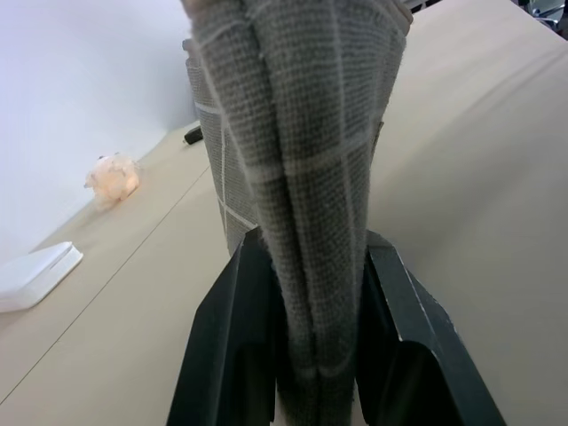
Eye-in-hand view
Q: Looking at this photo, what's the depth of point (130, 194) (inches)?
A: 21.9 inches
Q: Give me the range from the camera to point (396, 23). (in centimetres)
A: 7.0 centimetres
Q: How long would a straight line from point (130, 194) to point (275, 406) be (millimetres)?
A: 550 millimetres
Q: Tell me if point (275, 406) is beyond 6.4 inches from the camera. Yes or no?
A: no
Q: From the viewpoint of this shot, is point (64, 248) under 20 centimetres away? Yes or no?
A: no
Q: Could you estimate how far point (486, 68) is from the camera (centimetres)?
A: 30.1 centimetres
